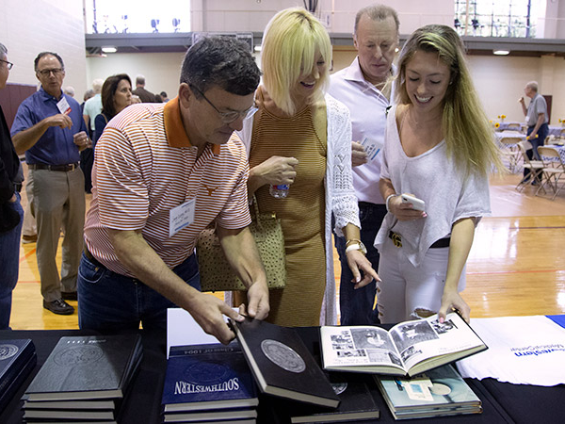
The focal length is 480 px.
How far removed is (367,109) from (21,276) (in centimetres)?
346

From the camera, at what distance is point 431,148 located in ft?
5.10

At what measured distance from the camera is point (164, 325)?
148cm

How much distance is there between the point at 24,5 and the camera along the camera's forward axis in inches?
420

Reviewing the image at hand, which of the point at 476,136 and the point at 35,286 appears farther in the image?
the point at 35,286

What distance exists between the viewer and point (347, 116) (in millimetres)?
1709

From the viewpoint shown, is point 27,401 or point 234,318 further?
point 234,318

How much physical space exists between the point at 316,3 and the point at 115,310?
17.5 metres

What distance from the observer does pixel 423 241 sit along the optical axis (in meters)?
1.55

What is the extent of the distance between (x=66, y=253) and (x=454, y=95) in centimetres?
307

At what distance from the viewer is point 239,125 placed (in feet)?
3.97

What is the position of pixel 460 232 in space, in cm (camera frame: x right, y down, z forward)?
(56, 6, 151)

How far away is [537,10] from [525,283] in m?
18.4

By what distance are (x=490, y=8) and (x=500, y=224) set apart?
50.9 ft

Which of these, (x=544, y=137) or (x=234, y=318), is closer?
(x=234, y=318)

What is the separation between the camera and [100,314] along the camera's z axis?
142 centimetres

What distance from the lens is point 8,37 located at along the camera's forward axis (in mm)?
10043

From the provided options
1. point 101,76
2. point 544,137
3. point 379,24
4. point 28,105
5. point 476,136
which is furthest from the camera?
point 101,76

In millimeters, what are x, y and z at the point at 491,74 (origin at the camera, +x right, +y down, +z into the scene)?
(7957, -5227, 18345)

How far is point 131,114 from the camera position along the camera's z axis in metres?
1.22

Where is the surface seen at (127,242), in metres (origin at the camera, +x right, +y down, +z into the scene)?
(-0.38, 0.07, 1.16)

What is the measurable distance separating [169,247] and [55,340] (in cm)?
39

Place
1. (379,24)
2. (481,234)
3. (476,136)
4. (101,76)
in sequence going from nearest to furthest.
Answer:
(476,136) → (379,24) → (481,234) → (101,76)
